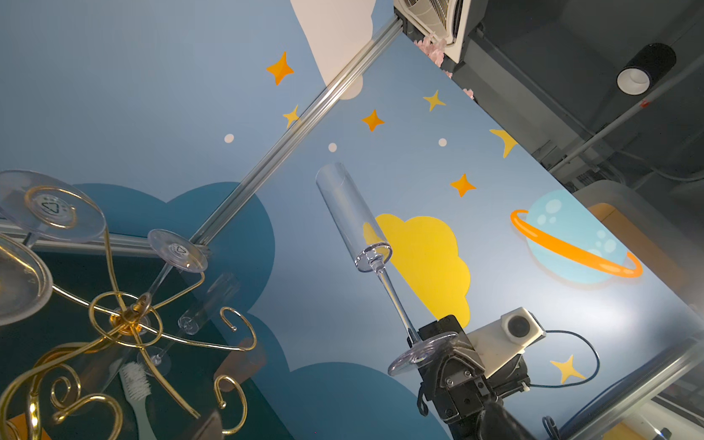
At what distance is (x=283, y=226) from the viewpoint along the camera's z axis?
2.820ft

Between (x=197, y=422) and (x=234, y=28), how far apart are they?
2.060ft

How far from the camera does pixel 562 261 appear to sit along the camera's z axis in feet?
2.305

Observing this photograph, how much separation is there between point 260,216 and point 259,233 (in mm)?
47

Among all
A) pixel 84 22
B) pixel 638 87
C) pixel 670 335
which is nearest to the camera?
pixel 84 22

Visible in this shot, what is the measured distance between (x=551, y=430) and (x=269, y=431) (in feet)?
2.222

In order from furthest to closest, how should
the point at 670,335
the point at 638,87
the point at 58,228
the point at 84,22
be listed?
the point at 638,87 → the point at 670,335 → the point at 84,22 → the point at 58,228

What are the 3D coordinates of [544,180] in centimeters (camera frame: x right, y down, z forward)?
(48.7, -8.9, 73.9)

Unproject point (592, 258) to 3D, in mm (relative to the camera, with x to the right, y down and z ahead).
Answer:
(588, 90, 692)

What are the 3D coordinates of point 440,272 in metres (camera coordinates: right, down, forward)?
(0.238, 0.138, 0.753)

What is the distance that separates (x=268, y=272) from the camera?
33.45 inches

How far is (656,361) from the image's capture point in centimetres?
62.6

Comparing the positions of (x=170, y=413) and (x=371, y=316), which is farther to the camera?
(x=371, y=316)

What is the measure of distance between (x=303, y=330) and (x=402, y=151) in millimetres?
555

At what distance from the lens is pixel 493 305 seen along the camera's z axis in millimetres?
716

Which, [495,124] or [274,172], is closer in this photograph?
[495,124]

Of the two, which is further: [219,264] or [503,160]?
[219,264]

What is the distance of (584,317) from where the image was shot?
0.675 metres

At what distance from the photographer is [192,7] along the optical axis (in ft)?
1.603

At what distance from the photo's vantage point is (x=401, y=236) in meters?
0.787

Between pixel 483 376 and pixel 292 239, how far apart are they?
65.6 centimetres

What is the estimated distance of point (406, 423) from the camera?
0.709 m

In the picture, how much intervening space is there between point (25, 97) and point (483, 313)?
93.0 centimetres
